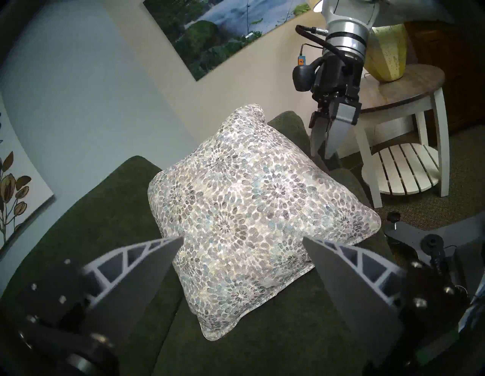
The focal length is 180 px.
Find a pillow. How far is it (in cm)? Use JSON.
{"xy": [235, 210], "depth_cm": 34.3}
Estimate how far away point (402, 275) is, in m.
0.054
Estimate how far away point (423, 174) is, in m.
0.813
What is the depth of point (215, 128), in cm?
162.6
